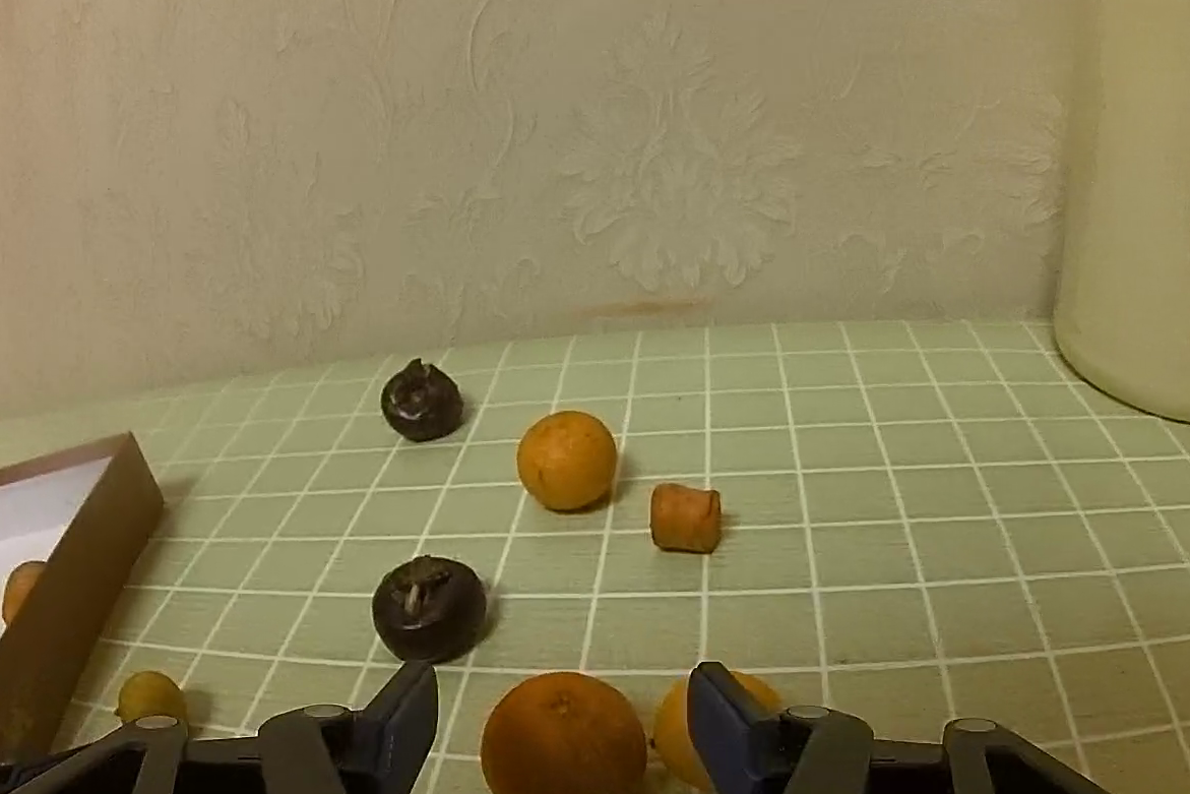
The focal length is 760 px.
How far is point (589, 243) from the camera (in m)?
0.43
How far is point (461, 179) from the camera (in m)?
0.41
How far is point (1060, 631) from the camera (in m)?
0.21
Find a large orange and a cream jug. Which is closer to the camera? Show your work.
Large orange: at (565, 746), depth: about 17.6 cm
Cream jug: at (1175, 150), depth: about 21.6 cm
Comparison: 17.6 < 21.6
Closer to the camera: large orange
